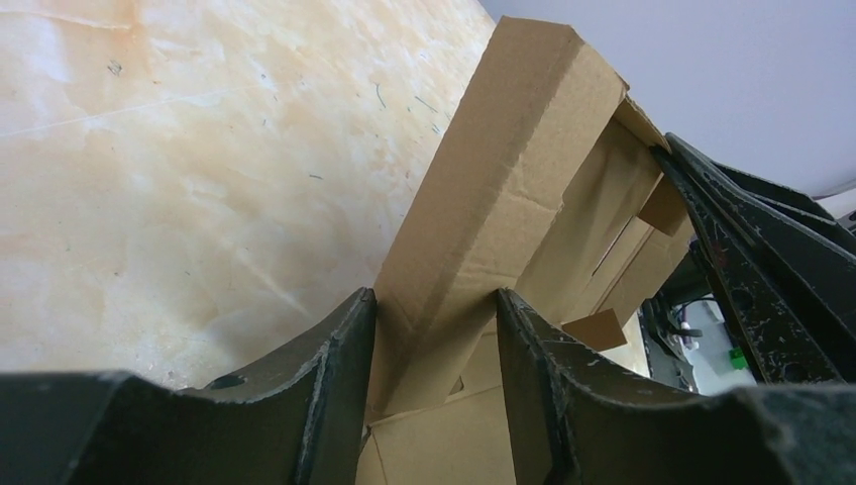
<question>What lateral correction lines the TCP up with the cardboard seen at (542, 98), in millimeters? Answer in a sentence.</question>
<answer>For the fingers to line up with the cardboard seen at (542, 98), the hand should shift 28mm to the right.</answer>
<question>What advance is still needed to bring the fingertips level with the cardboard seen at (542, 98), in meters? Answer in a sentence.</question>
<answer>The forward distance from the fingertips along the tool axis to the cardboard seen at (542, 98) is 0.022m.</answer>
